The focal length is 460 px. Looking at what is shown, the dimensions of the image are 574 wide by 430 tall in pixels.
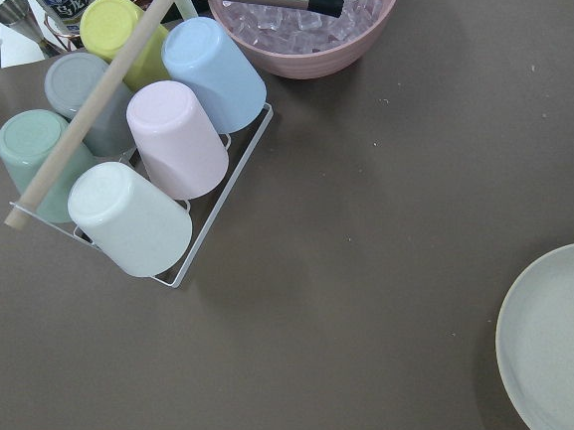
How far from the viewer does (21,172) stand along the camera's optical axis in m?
0.372

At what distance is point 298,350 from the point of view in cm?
44.9

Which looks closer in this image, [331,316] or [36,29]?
[331,316]

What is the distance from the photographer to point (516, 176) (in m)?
0.477

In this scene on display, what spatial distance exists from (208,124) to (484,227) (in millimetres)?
290

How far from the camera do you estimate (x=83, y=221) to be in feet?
1.121

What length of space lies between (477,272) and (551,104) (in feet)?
0.671

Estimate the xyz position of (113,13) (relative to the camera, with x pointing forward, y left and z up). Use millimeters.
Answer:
(392, 146, 170)

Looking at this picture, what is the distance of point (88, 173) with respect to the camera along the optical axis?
35.4cm

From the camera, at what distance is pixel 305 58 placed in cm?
43.9

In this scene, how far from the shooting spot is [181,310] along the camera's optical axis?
1.553 feet

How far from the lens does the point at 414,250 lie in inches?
18.35

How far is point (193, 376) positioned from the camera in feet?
1.483

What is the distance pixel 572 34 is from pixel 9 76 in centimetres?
67.7

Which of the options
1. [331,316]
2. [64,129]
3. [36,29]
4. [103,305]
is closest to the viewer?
[64,129]

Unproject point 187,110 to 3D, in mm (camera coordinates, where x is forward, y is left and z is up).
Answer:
(362, 78, 81)

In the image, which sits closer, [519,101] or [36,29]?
[519,101]

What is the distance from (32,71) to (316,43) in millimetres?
366

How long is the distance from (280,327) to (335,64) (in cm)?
26.9

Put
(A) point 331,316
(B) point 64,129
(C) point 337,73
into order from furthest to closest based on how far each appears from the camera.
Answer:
(C) point 337,73 > (A) point 331,316 > (B) point 64,129

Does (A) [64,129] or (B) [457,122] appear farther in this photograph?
(B) [457,122]

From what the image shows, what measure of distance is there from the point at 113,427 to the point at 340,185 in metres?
0.332

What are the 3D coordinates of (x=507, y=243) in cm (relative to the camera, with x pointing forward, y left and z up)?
(45.9, -21.9, -2.9)
